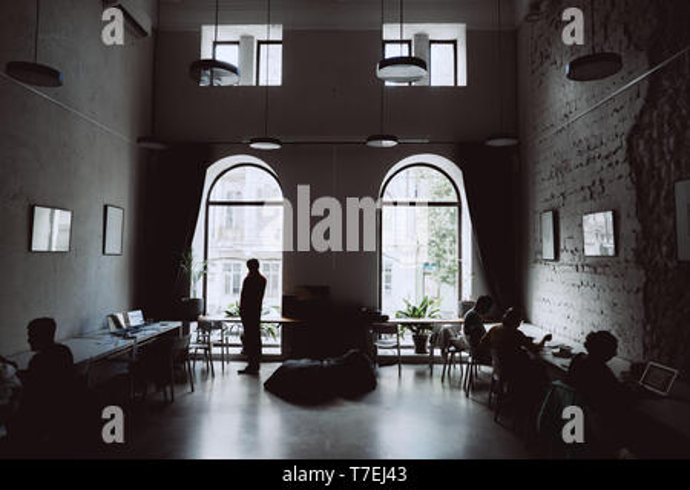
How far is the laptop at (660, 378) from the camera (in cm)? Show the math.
Edge pixels: (643, 370), (673, 385)
True span ≈ 25.3 cm
Span in the image = √((673 - 643)² + (385 - 370)²) = 34 px
Focal length ≈ 430 px
Depth = focal length × true span / span in the image = 430 × 25.3 / 34 = 320.0 cm
